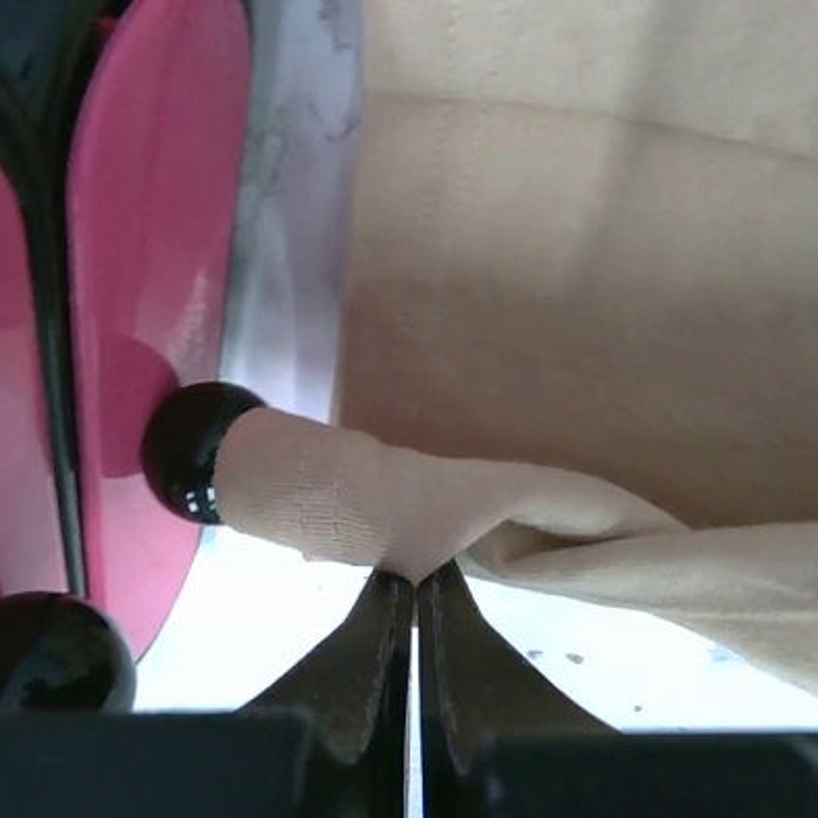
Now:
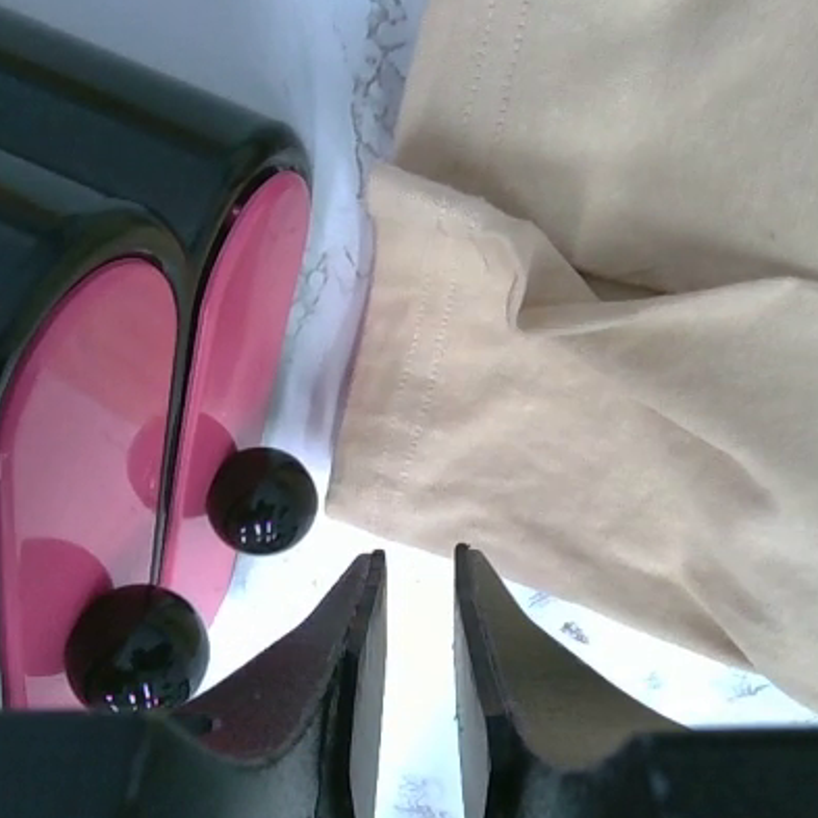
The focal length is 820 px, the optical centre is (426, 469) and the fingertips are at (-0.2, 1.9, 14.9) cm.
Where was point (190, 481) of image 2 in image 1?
[106, 427]
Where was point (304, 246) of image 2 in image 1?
[249, 98]
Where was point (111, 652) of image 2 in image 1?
out of view
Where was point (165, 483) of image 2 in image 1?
[63, 429]
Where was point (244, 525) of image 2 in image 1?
[192, 488]
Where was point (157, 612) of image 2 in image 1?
[57, 638]
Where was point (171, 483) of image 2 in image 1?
[74, 429]
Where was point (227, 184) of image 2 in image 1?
out of view
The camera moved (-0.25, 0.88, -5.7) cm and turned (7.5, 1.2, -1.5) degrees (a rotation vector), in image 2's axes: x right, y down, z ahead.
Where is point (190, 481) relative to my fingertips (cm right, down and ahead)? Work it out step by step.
In image 1: (106, 427)
Lens distortion: small
With the camera's turn undone = (106, 427) rotated by (-7.5, -1.2, 1.5) degrees = (85, 526)
Disparity in x = 85 - 190 = -105 px
Pixels from centre = 85 - 426 = -341 px
Depth = (focal length * move right - pixels from centre * move ahead) / disparity = (820 * (-0.25) - (-341) * (-5.7)) / (-105) = (-205 - 1943.7) / (-105) = -2148.7 / (-105) = 20.5 cm
Right of the camera = (x - centre x) * depth / focal length = (190 - 426) * 20.5 / 820 = -5.9 cm
Down from the camera = (y - centre y) * depth / focal length = (481 - 469) * 20.5 / 820 = 0.3 cm
Offset = (right, down, depth) - fingertips = (-5.9, 0.3, 20.5) - (-0.2, 1.9, 14.9) = (-5.7, -1.6, 5.6) cm
Between the fingers? no
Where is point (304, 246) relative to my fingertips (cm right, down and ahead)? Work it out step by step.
In image 1: (249, 98)
Lens distortion: small
With the camera's turn undone = (249, 98) rotated by (-7.5, -1.2, 1.5) degrees = (248, 215)
Disparity in x = 248 - 304 = -56 px
Pixels from centre = 248 - 426 = -178 px
Depth = (focal length * move right - pixels from centre * move ahead) / disparity = (820 * (-0.25) - (-178) * (-5.7)) / (-56) = (-205 - 1014.6) / (-56) = -1219.6 / (-56) = 21.8 cm
Right of the camera = (x - centre x) * depth / focal length = (304 - 426) * 21.8 / 820 = -3.2 cm
Down from the camera = (y - centre y) * depth / focal length = (246 - 469) * 21.8 / 820 = -5.9 cm
Offset = (right, down, depth) - fingertips = (-3.2, -5.9, 21.8) - (-0.2, 1.9, 14.9) = (-3.0, -7.8, 6.9) cm
Between the fingers? no
